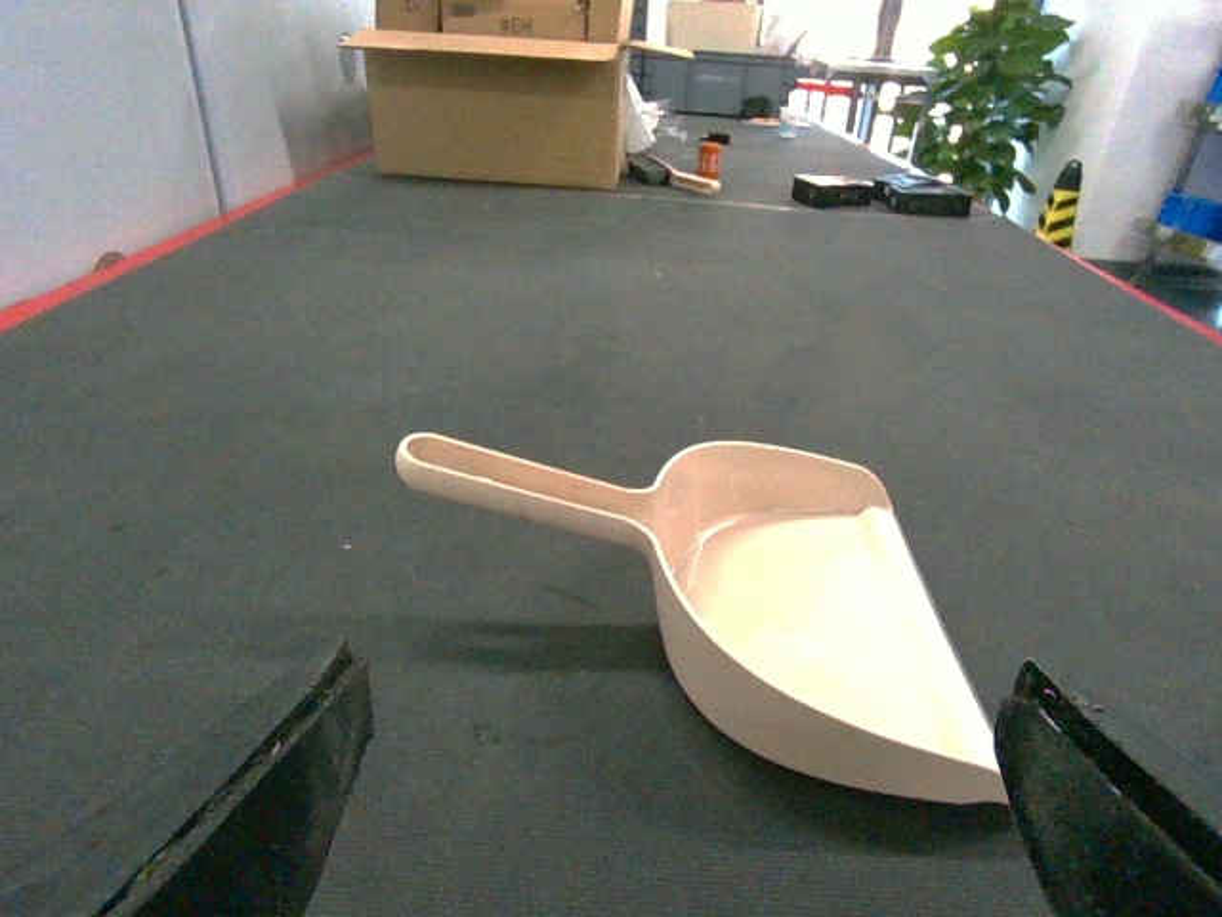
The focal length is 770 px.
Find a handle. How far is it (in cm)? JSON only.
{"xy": [443, 467], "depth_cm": 37.5}
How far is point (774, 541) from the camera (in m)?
0.474
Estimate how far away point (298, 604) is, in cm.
41.1
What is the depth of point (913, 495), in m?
0.547
